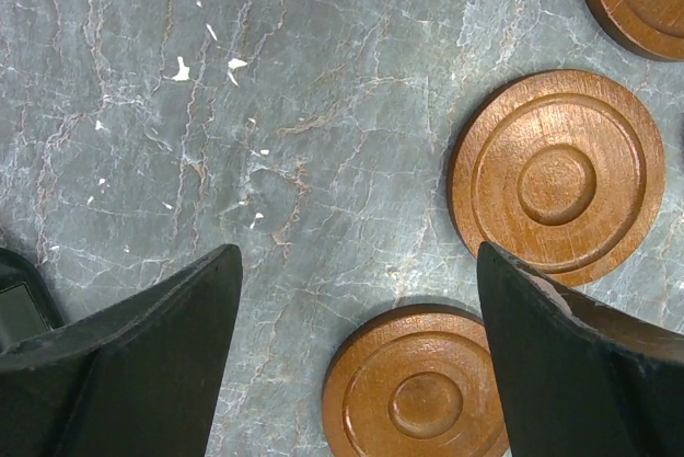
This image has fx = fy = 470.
1. Am I to the right of the brown wooden coaster @ (x=412, y=401), meaning I should slide left? Reply YES or NO.
NO
